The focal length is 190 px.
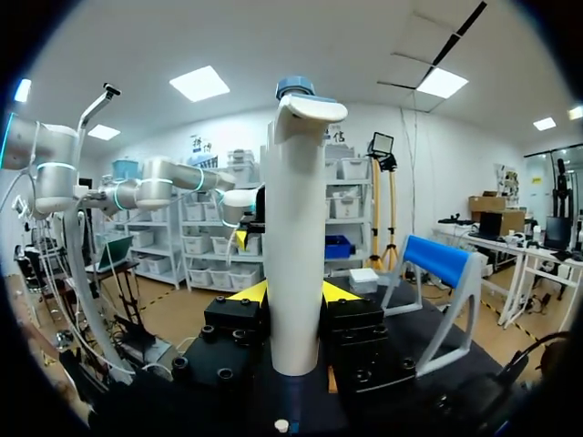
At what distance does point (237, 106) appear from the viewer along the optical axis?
2471 mm

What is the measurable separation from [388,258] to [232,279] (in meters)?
2.074

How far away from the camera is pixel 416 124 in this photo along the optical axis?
2370mm

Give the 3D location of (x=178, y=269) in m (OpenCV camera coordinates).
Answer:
(-1.725, 0.835, 2.361)

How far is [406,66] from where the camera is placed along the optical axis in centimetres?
138.1

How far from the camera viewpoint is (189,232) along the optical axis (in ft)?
8.791

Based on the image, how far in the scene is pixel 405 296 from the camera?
60.7 cm

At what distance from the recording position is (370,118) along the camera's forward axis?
2448 millimetres

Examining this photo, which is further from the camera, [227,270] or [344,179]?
[227,270]

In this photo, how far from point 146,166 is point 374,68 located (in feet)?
7.526

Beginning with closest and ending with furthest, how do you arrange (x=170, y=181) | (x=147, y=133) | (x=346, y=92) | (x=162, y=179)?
(x=162, y=179) < (x=170, y=181) < (x=346, y=92) < (x=147, y=133)

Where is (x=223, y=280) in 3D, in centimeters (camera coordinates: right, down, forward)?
(-87.5, 82.5, 212.9)

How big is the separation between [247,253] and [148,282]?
186.8 cm

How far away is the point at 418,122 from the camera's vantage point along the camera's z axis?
2391 mm

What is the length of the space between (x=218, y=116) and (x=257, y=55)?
1.510 meters

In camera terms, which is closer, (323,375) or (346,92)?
(323,375)

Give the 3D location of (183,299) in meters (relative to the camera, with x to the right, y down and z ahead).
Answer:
(-1.414, 1.087, 1.956)

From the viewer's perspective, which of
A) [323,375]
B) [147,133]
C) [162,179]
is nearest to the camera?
[323,375]

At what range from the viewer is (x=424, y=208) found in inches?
96.28

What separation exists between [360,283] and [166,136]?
374.0 cm

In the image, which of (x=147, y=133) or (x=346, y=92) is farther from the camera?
(x=147, y=133)

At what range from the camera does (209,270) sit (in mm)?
2143

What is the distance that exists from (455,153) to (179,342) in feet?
14.649
